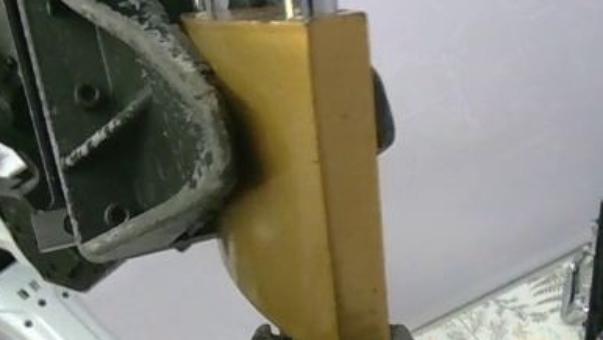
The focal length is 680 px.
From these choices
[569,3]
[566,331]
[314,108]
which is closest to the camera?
[314,108]

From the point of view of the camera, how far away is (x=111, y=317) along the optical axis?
80.3 cm

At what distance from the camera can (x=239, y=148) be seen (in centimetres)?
11.1

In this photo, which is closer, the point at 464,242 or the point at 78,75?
the point at 78,75

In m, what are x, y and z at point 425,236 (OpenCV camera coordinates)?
(0.153, 0.082, 0.821)

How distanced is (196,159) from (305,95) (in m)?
0.024

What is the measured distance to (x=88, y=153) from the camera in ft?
0.519

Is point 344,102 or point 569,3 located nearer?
point 344,102

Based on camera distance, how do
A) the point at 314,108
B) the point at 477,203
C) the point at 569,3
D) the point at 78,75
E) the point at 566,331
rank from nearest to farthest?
the point at 314,108
the point at 78,75
the point at 566,331
the point at 569,3
the point at 477,203

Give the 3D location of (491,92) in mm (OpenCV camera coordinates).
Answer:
(217, -87, 777)

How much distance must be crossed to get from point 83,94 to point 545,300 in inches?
25.17

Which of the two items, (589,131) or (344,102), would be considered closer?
(344,102)

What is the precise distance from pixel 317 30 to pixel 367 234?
0.098 ft

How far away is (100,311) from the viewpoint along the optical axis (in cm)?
79.6

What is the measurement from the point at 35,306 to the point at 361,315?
454 millimetres

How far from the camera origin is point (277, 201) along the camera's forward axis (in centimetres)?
10.6

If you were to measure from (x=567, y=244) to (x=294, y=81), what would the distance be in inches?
32.89

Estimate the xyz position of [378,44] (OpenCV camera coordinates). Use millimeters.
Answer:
(84, -133, 747)

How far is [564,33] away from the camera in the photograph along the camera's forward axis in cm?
76.6

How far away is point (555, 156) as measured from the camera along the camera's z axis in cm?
81.0

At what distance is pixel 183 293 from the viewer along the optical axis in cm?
80.5

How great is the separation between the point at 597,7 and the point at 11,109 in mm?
685

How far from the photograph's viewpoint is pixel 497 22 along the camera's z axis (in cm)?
75.5
